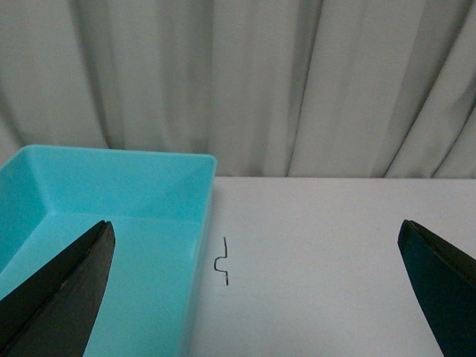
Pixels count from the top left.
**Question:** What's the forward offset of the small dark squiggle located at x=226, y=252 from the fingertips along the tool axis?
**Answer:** 229 millimeters

